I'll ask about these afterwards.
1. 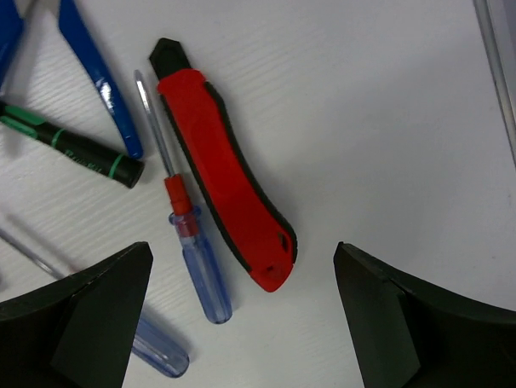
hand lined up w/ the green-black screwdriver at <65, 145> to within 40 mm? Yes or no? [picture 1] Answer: No
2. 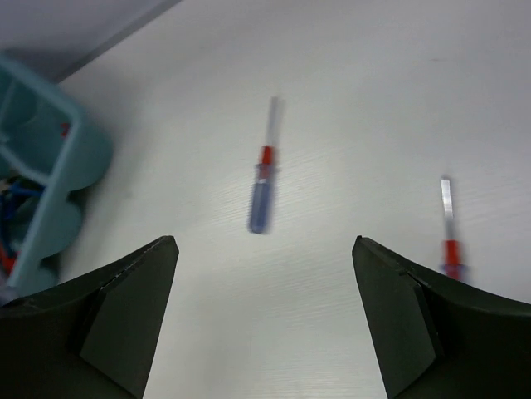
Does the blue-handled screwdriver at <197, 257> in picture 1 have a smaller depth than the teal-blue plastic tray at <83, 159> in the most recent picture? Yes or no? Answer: Yes
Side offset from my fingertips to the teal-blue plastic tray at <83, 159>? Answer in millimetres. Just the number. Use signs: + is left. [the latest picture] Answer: +256
